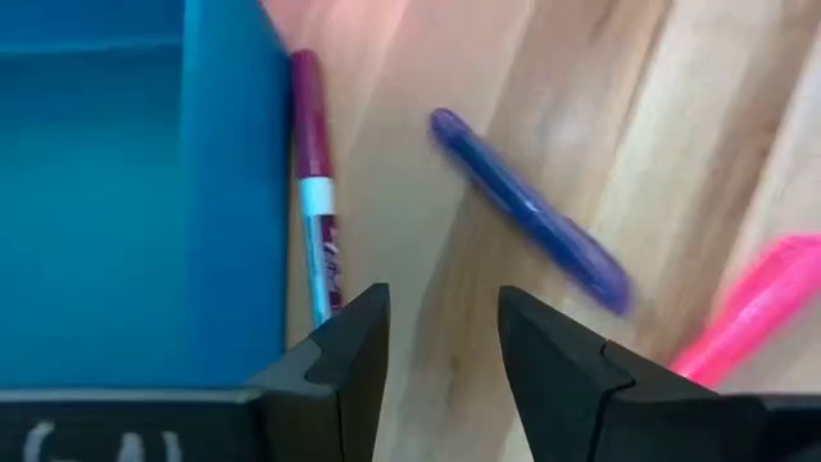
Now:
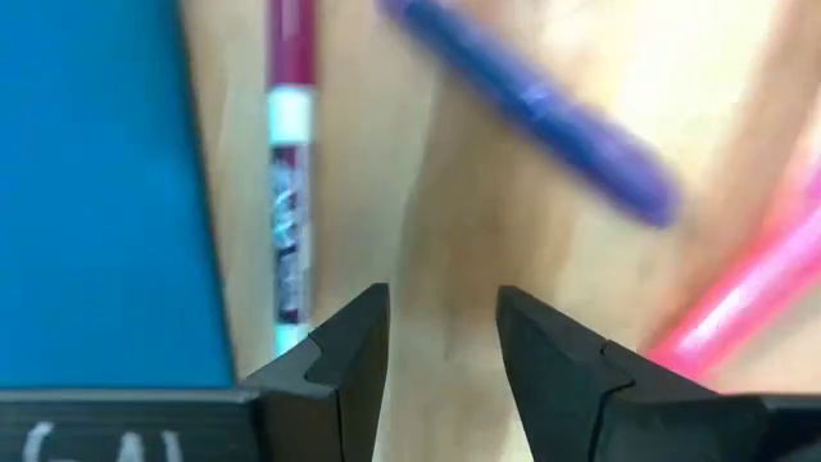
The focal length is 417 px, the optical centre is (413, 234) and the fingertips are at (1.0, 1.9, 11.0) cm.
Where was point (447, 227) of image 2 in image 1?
[459, 302]
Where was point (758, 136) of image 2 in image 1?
[697, 257]
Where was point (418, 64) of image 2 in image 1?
[451, 179]
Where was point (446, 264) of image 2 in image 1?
[455, 330]
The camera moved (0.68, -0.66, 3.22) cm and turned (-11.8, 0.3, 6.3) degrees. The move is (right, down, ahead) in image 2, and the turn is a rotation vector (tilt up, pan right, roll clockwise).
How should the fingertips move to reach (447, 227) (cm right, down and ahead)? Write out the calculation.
Match in image 1: (459, 302)
Lens distortion: small
With the camera's turn undone = (459, 302) rotated by (11.8, -0.3, -6.3) degrees = (459, 210)
Parallax in y = 210 - 227 = -17 px
Pixels from centre = 210 - 234 = -24 px
Depth = (focal length * move down - pixels from centre * move ahead) / parallax = (417 * (-0.66) - (-24) * 3.22) / (-17) = (-275.22 - (-77.28)) / (-17) = -197.94 / (-17) = 11.6 cm
Right of the camera = (x - centre x) * depth / focal length = (447 - 413) * 11.6 / 417 = 0.9 cm
Down from the camera = (y - centre y) * depth / focal length = (227 - 234) * 11.6 / 417 = -0.2 cm
From the fingertips = (right, down, depth) - fingertips = (0.9, -0.2, 11.6) - (1.0, 1.9, 11.0) = (-0.1, -2.1, 0.6) cm
Between the fingers? maybe
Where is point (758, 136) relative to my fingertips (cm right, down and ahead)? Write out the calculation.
Match in image 1: (697, 257)
Lens distortion: small
With the camera's turn undone = (697, 257) rotated by (11.8, -0.3, -6.3) degrees = (695, 139)
Parallax in x = 695 - 758 = -63 px
Pixels from centre = 695 - 413 = 282 px
Depth = (focal length * move right - pixels from centre * move ahead) / parallax = (417 * 0.68 - 282 * 3.22) / (-63) = (283.56 - 908.04) / (-63) = -624.48 / (-63) = 9.9 cm
Right of the camera = (x - centre x) * depth / focal length = (758 - 413) * 9.9 / 417 = 8.2 cm
Down from the camera = (y - centre y) * depth / focal length = (136 - 234) * 9.9 / 417 = -2.3 cm
From the fingertips = (right, down, depth) - fingertips = (8.2, -2.3, 9.9) - (1.0, 1.9, 11.0) = (7.2, -4.2, -1.1) cm
Between the fingers? no
